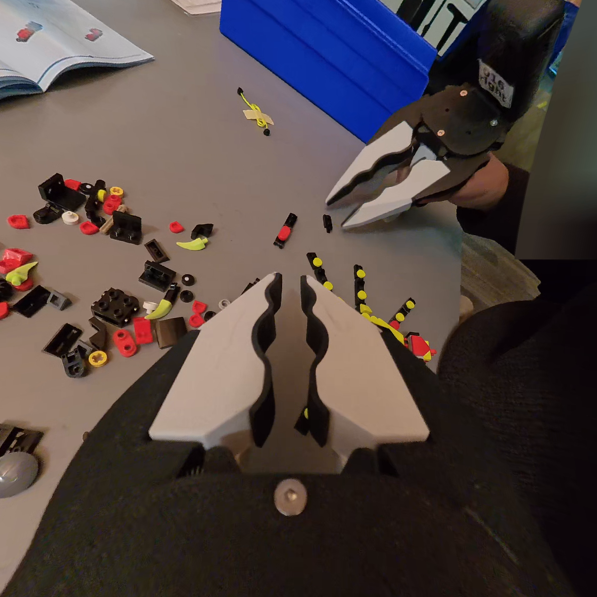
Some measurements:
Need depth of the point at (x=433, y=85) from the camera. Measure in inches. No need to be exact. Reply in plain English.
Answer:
Its depth is about 71 in.
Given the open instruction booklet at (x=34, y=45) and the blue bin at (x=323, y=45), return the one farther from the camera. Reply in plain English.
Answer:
the blue bin
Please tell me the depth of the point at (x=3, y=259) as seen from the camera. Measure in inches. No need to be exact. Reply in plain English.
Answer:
The camera is 6 in from the point at (x=3, y=259).
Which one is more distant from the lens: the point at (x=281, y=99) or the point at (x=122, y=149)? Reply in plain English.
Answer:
It would be the point at (x=281, y=99).
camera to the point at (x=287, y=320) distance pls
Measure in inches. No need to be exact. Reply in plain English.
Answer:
Maybe 8 in.
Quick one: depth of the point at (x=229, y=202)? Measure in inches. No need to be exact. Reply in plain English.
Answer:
I'd say 9 in.
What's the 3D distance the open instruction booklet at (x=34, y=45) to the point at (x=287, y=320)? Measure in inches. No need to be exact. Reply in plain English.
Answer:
Best guess: 11 in.
